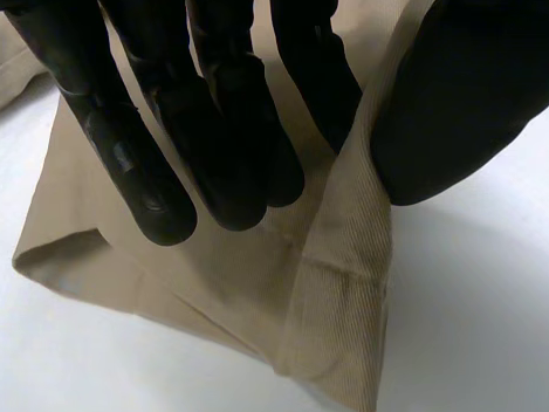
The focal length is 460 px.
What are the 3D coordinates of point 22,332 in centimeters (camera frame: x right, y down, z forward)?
(-12.8, 6.5, 23.0)

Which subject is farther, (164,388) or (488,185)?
(164,388)

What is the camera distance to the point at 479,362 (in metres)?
0.135

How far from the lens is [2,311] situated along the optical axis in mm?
244

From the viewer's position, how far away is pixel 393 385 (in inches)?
5.60

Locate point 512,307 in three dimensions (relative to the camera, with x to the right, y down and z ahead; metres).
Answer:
(0.073, 0.031, 0.137)

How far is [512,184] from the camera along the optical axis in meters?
0.151

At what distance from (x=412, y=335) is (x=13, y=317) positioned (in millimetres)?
204

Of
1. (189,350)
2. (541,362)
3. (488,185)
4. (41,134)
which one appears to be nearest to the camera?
(541,362)

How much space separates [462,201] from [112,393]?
0.534 ft

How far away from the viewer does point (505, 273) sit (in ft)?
0.464

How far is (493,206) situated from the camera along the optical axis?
15.1cm

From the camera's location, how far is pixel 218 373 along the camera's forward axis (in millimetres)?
178

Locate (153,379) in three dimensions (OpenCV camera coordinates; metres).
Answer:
(-0.051, 0.073, 0.189)

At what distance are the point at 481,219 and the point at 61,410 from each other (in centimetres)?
19.4

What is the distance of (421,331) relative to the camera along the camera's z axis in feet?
0.475

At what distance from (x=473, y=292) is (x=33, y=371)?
201 millimetres

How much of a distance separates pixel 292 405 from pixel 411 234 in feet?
0.239

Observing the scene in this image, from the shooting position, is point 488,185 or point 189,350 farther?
point 189,350

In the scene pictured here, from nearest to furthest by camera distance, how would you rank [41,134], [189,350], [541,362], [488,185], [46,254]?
[541,362], [488,185], [189,350], [46,254], [41,134]

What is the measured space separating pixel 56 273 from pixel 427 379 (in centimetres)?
18.6

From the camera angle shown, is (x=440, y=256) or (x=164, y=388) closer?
(x=440, y=256)

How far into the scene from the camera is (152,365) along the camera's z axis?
0.630ft
